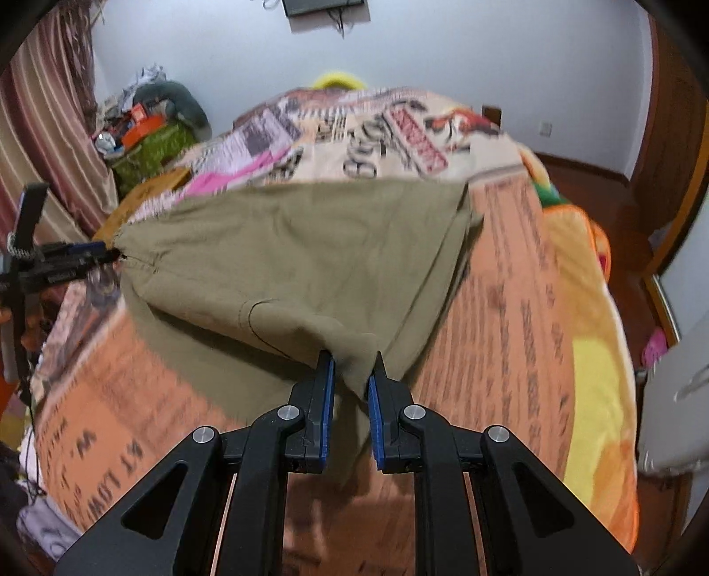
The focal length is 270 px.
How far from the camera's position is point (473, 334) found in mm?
196

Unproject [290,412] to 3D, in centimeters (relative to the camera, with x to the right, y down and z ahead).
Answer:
(-1.7, 3.6, 7.7)

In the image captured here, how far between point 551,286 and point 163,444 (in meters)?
0.336

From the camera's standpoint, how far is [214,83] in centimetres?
111.7

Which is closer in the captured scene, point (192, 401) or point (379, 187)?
point (192, 401)

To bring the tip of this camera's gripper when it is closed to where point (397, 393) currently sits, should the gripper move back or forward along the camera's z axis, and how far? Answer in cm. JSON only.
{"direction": "back", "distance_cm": 3.7}

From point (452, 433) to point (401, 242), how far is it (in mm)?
199

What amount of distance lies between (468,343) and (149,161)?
171.2 cm

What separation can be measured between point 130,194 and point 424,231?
1.066 meters

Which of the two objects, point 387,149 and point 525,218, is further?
point 387,149

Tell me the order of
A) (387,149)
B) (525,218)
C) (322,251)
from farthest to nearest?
(387,149) > (525,218) > (322,251)

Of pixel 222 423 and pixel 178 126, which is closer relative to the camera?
pixel 222 423

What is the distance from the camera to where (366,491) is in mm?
113

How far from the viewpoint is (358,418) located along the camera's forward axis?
0.442ft

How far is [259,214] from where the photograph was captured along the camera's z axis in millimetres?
268

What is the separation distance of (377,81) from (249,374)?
5.043 ft

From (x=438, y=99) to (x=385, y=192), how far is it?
1.251 feet

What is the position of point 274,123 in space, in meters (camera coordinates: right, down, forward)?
(-0.191, -0.447, 0.594)

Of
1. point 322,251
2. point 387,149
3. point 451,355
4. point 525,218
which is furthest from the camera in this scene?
point 387,149

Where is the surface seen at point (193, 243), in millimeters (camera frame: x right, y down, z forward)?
(-151, -50, 235)

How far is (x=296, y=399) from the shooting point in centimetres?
8.8

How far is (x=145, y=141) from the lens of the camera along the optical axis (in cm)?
101.0

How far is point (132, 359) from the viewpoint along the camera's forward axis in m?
0.167

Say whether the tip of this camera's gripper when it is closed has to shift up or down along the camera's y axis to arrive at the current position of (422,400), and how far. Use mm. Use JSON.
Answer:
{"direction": "down", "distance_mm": 31}

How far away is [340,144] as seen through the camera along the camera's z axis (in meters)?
0.430

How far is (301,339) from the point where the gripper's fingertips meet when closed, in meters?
0.028

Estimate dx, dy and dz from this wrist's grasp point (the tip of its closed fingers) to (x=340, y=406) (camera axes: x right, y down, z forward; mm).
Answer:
(-5, 23, 8)
